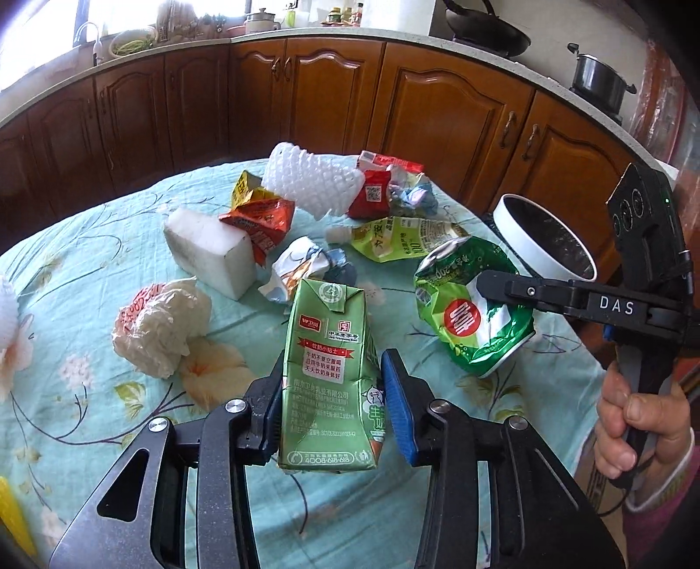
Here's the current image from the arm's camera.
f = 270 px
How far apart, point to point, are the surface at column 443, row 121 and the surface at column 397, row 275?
Straight-line distance, the surface at column 443, row 121 to the surface at column 397, row 275: 651 mm.
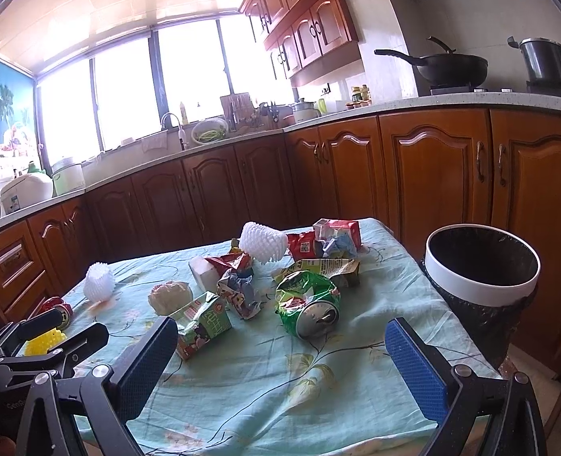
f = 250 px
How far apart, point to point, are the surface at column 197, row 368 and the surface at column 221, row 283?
Straight-line distance, the surface at column 197, row 368 to the surface at column 221, row 283: 113 mm.
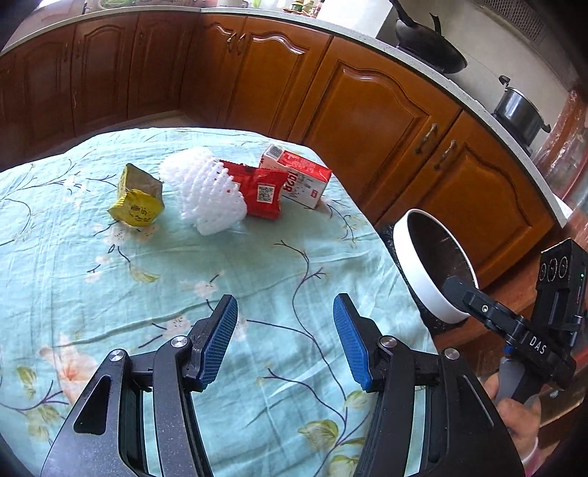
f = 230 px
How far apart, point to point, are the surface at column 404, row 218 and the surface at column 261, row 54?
Straight-line distance, the surface at column 404, row 218 to the surface at column 261, row 54: 856 mm.
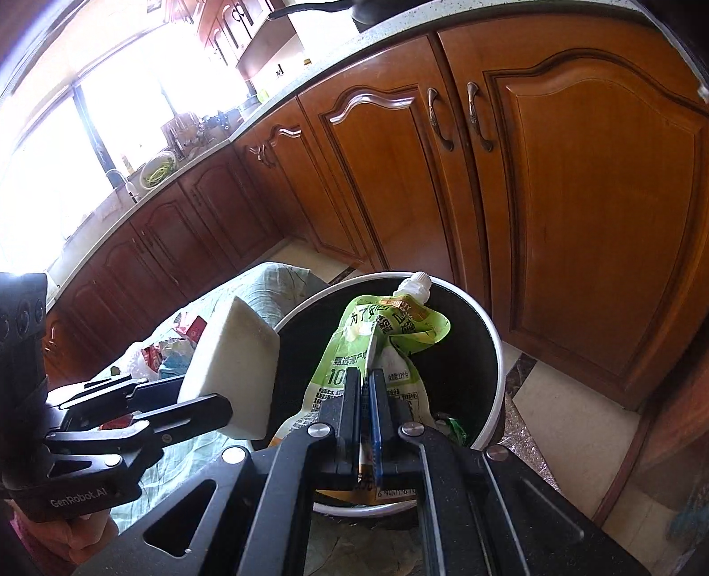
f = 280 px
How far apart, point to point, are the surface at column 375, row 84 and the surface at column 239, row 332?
Straight-line distance, the surface at column 375, row 84 to the surface at column 239, row 332: 493 mm.
